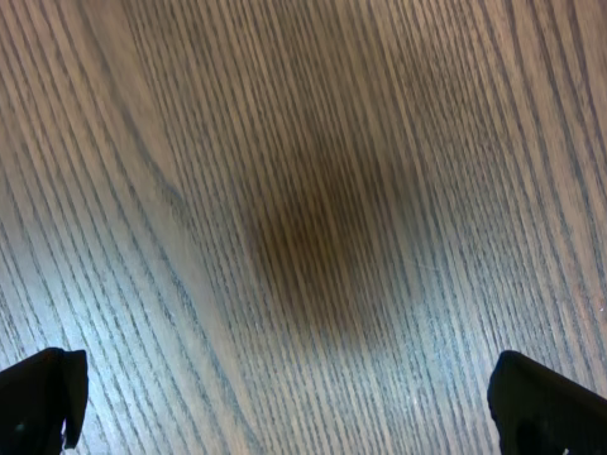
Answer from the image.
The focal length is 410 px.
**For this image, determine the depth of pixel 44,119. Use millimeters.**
150 mm

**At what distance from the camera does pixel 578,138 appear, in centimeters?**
16 cm

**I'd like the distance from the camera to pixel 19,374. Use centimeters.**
7 cm

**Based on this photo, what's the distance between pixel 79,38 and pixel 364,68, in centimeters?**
11 cm

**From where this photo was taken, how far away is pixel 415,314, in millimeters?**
159 mm

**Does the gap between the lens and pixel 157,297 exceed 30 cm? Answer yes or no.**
no

